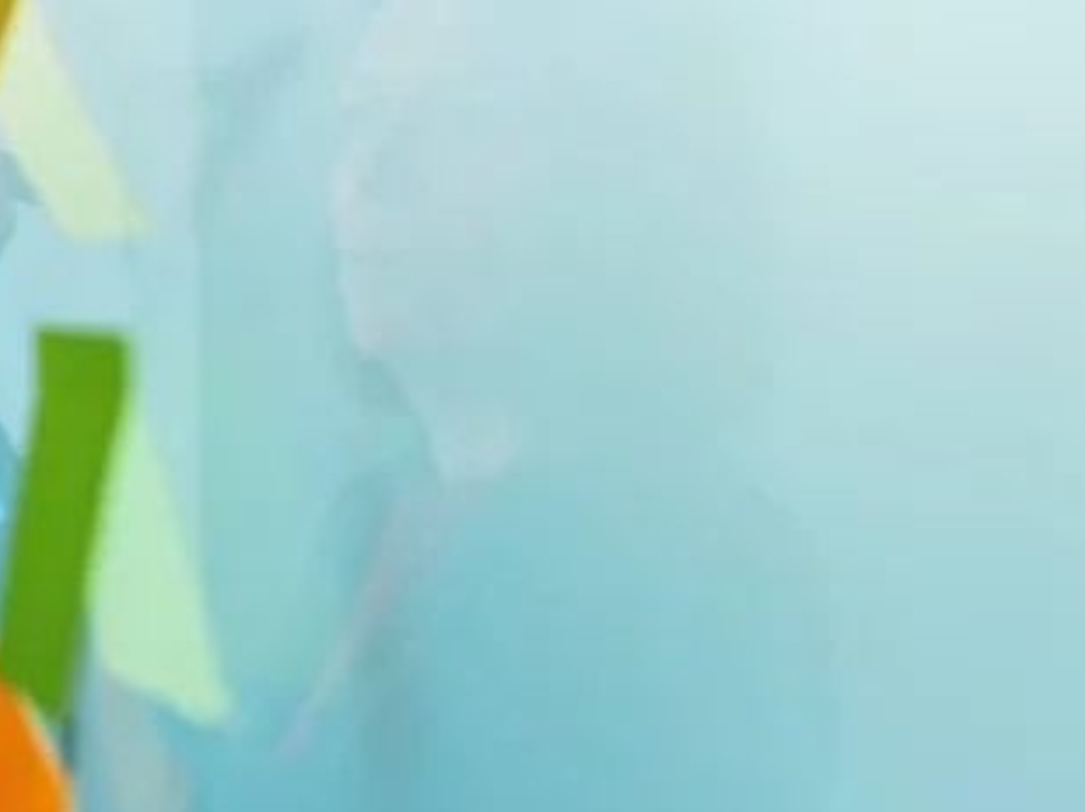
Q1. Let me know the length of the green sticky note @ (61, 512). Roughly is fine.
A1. I'd put the green sticky note @ (61, 512) at 79 mm.

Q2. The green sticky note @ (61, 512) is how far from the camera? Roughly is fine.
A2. I'd say 669 mm.

